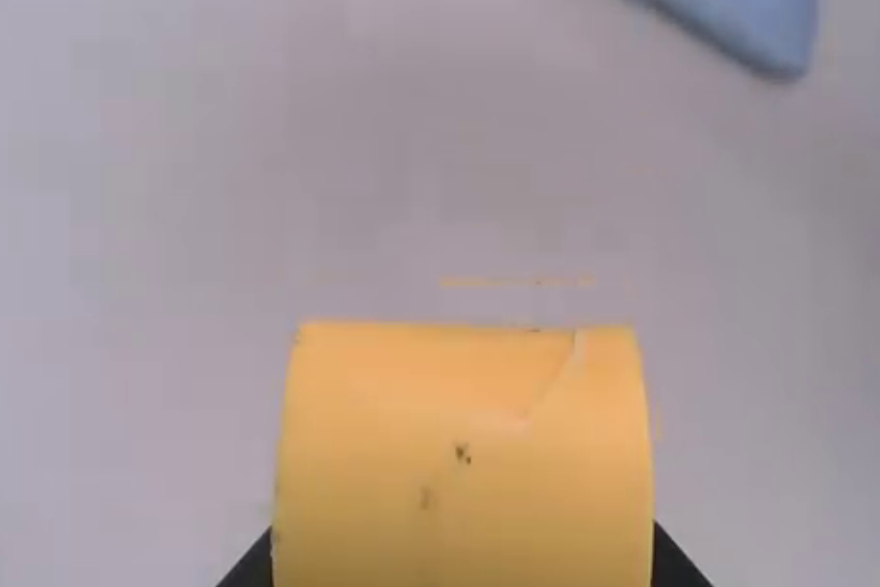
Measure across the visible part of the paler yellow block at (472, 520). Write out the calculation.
Real size ≈ 3.1 cm
Endpoints: (275, 520), (651, 520)
Apparent size = 651 − 275 = 376 px
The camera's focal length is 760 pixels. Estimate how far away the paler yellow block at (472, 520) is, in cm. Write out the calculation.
Distance from the camera = focal length × real size / apparent size = 760 × 3.1 / 376 = 6.3 cm
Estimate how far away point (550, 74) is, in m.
0.39
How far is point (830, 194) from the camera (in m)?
0.43
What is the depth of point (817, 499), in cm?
30.4
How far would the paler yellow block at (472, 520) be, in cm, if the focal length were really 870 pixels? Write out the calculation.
Distance from the camera = focal length × real size / apparent size = 870 × 3.1 / 376 = 7.2 cm
